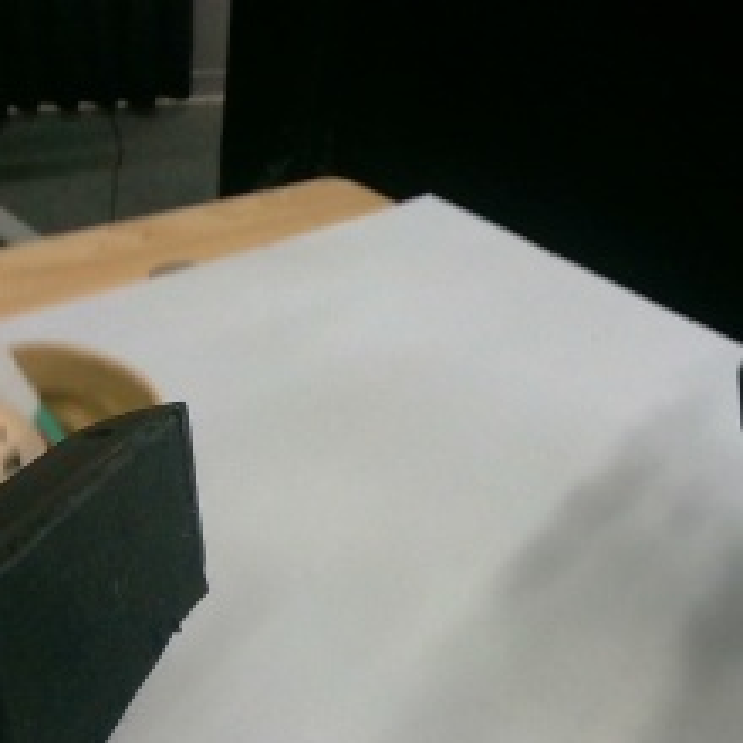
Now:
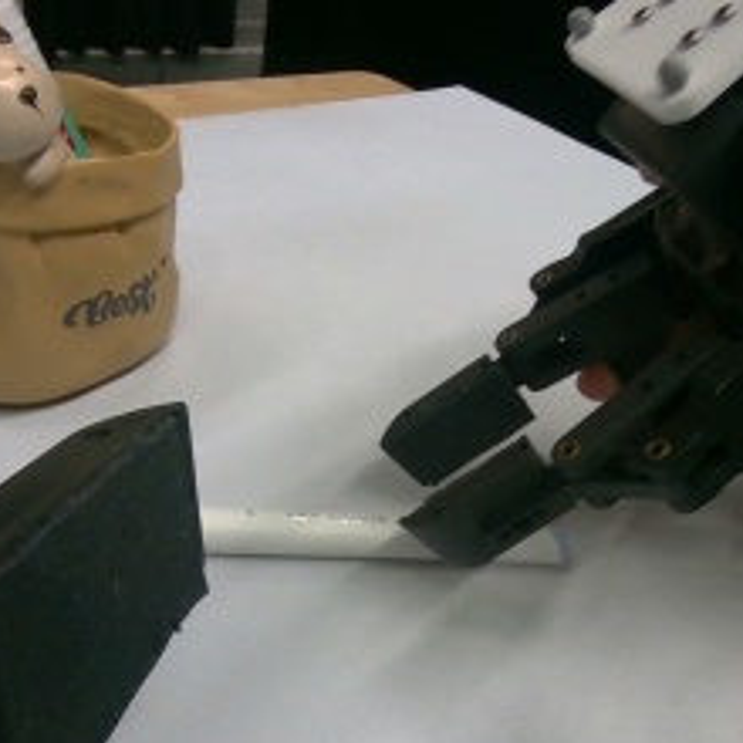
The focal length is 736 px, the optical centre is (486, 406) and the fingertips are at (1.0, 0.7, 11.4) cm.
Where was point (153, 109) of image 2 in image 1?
[127, 367]
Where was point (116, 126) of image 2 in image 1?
[94, 388]
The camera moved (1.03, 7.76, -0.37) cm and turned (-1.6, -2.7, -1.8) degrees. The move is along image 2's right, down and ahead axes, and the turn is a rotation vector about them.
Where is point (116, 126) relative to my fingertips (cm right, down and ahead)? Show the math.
Match in image 1: (94, 388)
Lens distortion: small
Corrected for the turn = (94, 388) rotated by (1.6, 2.7, 1.8) degrees = (138, 357)
Shift in y = 357 - 126 = 231 px
Pixels from centre = 357 - 406 = -49 px
Depth = (focal length * move down - pixels from centre * move ahead) / shift = (736 * 7.76 - (-49) * (-0.37)) / 231 = (5711.36 - 18.13) / 231 = 5693.23 / 231 = 24.6 cm
Right of the camera = (x - centre x) * depth / focal length = (116 - 486) * 24.6 / 736 = -12.4 cm
Down from the camera = (y - centre y) * depth / focal length = (126 - 406) * 24.6 / 736 = -9.4 cm
From the fingertips = (right, down, depth) - fingertips = (-12.4, -9.4, 24.6) - (1.0, 0.7, 11.4) = (-13.4, -10.1, 13.2) cm
Is that point where the fingertips would close? no
